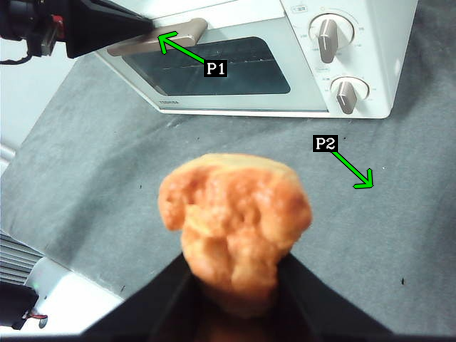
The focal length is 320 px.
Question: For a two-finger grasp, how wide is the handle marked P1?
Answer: Just about 0.9 inches.

